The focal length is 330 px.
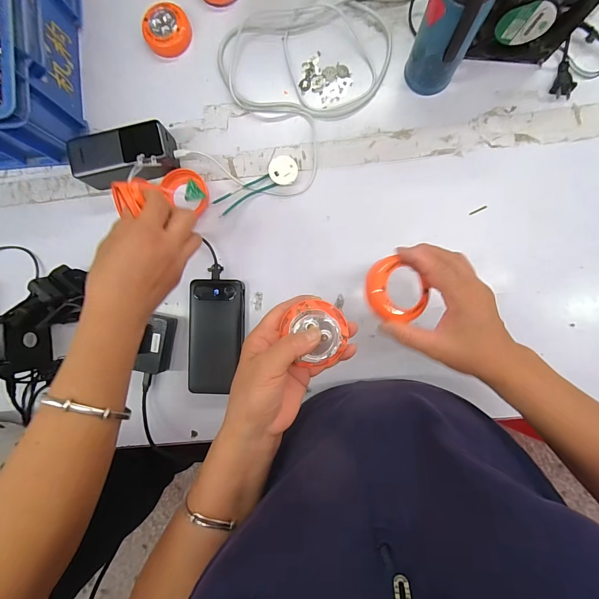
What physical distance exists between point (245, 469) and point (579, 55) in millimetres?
659

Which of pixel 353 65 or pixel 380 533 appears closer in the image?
pixel 380 533

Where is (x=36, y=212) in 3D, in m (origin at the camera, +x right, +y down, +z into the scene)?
(-0.396, -0.130, 0.500)

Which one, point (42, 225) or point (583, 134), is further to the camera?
point (42, 225)

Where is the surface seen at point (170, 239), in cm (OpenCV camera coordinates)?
(-12.4, -5.7, 31.6)

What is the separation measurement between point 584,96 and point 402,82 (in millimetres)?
242

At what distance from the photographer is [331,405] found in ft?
1.081

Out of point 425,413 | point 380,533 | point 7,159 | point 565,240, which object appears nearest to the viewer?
point 380,533

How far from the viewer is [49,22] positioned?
45.7 cm

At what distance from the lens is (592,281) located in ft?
1.431

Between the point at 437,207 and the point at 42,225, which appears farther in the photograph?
the point at 42,225

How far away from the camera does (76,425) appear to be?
0.831 feet

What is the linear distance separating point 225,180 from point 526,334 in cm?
47.2

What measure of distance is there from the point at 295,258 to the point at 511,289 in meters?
0.303

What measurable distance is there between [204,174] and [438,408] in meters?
0.430

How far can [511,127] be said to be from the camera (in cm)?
44.9

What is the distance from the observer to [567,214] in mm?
441

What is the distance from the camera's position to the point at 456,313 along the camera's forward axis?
11.42 inches

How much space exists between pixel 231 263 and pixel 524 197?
41.6 cm

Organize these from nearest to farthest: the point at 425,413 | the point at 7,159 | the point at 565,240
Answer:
the point at 425,413, the point at 565,240, the point at 7,159

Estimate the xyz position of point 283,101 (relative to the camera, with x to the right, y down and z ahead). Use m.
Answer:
(-0.023, -0.283, 0.473)

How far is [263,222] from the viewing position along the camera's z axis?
0.470m

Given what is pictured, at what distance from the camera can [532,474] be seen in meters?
0.277
